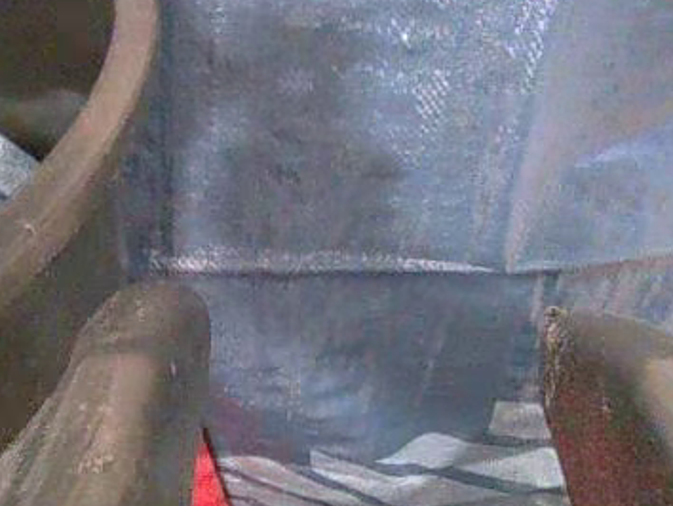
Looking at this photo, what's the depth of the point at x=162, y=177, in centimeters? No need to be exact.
34

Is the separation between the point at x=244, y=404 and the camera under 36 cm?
Nope.

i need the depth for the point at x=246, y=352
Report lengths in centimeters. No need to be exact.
42

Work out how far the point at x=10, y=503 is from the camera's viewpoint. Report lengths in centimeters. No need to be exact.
6

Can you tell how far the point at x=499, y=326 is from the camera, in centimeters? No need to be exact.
45

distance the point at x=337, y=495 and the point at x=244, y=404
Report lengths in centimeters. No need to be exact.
15

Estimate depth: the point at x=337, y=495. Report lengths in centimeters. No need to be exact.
56

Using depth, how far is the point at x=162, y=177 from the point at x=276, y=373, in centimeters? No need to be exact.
15

